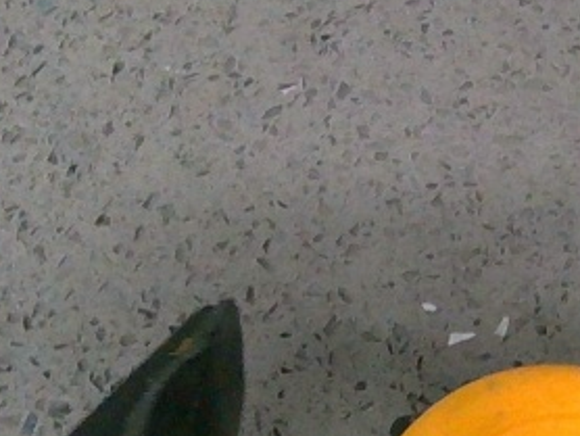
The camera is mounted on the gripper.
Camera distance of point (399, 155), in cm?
16.9cm from the camera.
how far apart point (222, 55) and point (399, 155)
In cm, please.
I get 4.5cm.
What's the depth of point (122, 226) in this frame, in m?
It's roughly 0.166m from the lens.
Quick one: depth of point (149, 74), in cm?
I'd say 17.9cm.
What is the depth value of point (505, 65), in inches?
Roughly 6.9in.
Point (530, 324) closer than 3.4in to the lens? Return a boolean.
False
